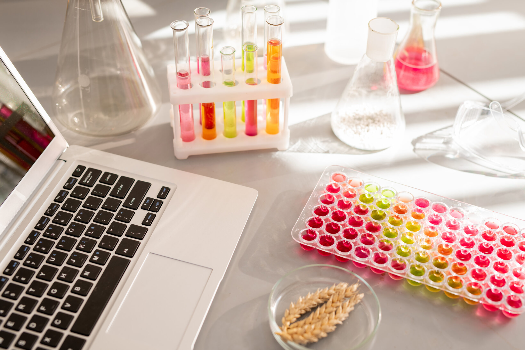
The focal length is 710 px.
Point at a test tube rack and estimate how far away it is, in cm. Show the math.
Location: (228, 96)
Opposite edges: (172, 115), (289, 105)
Apparent size = √((289 − 172)² + (115 − 105)²) = 117 px
True size ≈ 11.6 cm
Depth = focal length × true size / apparent size = 710 × 11.6 / 117 = 70.4 cm
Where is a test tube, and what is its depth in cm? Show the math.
Location: (207, 73)
Opposite edges: (203, 17), (209, 138)
Apparent size = √((209 − 203)² + (138 − 17)²) = 121 px
True size ≈ 11.8 cm
Depth = focal length × true size / apparent size = 710 × 11.8 / 121 = 69.2 cm
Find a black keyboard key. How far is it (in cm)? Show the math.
Location: (100, 295)
Opposite edges: (78, 333), (124, 238)
Apparent size = √((124 − 78)² + (333 − 238)²) = 106 px
True size ≈ 8.9 cm
Depth = focal length × true size / apparent size = 710 × 8.9 / 106 = 59.6 cm
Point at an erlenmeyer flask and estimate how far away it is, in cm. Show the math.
Location: (371, 95)
Opposite edges: (362, 148), (384, 17)
Apparent size = √((384 − 362)² + (148 − 17)²) = 133 px
True size ≈ 13.7 cm
Depth = focal length × true size / apparent size = 710 × 13.7 / 133 = 73.1 cm
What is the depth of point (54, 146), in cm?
69.0
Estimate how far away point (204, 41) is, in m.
0.681
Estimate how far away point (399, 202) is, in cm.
67.5
